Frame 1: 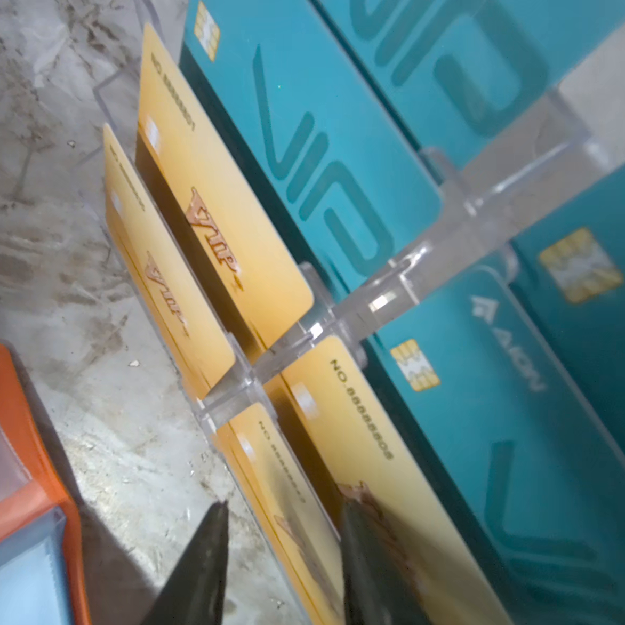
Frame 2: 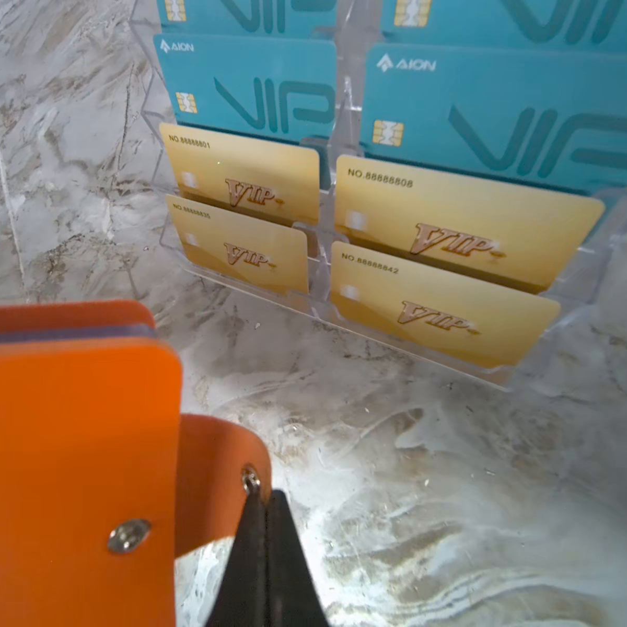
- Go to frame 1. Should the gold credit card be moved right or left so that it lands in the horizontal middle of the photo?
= right
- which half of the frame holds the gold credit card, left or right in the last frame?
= right
